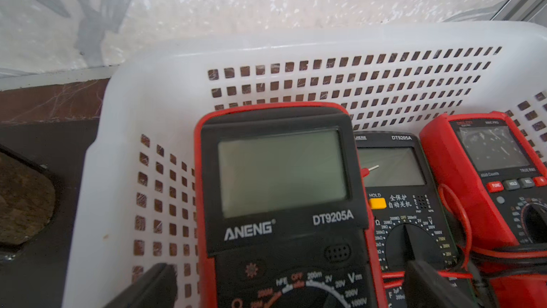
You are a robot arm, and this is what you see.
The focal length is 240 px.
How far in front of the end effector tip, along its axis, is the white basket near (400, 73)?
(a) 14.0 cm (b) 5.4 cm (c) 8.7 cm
a
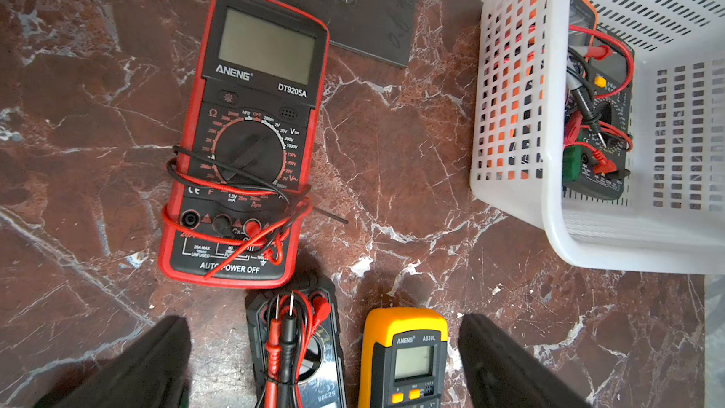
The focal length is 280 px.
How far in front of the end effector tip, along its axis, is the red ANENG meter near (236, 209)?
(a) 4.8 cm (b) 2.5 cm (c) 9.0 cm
c
